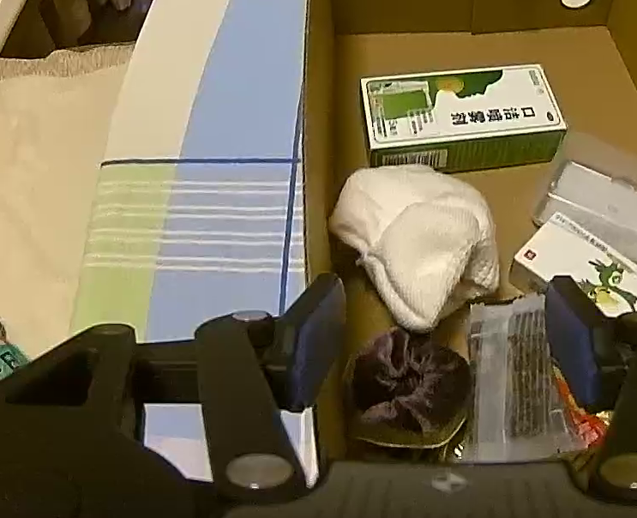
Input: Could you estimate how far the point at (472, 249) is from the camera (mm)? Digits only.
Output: 282
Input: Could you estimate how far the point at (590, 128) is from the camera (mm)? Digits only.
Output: 376
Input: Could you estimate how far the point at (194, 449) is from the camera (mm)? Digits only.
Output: 303
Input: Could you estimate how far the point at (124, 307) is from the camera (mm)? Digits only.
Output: 350
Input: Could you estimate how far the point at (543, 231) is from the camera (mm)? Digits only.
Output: 314
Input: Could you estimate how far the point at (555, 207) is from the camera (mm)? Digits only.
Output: 336
